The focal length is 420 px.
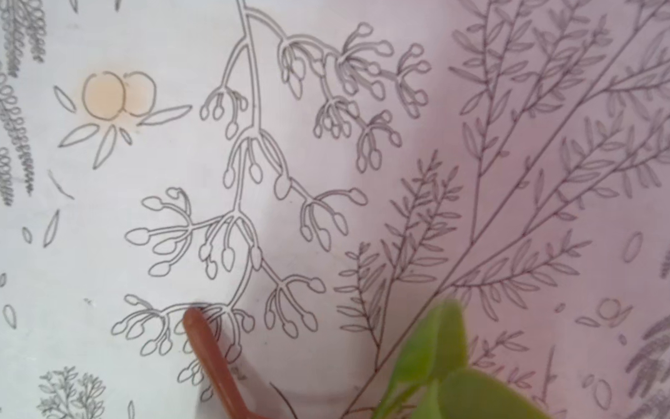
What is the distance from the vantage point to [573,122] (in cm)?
12.1

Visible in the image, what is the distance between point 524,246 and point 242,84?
8.3 centimetres

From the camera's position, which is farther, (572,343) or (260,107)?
(572,343)

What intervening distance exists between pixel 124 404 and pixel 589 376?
0.13 meters

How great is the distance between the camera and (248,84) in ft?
0.33

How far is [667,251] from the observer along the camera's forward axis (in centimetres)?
13.3

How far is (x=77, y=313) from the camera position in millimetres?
96

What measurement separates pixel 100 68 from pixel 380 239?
7.9 cm

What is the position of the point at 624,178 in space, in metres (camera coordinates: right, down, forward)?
(0.073, -0.007, 0.126)

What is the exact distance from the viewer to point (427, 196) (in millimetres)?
114

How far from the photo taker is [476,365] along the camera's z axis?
124 millimetres

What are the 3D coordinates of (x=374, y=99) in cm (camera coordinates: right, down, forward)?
(0.8, -2.5, 10.7)

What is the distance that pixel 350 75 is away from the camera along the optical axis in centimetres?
10.5

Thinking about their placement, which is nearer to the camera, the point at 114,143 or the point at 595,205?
the point at 114,143

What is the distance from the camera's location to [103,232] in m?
0.10

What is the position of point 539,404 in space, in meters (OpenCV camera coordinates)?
(0.055, 0.051, 0.131)

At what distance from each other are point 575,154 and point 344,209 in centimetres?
6.1

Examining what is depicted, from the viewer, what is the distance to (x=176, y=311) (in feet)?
0.34

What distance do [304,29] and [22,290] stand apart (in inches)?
3.63

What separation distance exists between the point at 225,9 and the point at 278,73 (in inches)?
0.73

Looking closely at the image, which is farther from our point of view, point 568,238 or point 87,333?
point 568,238
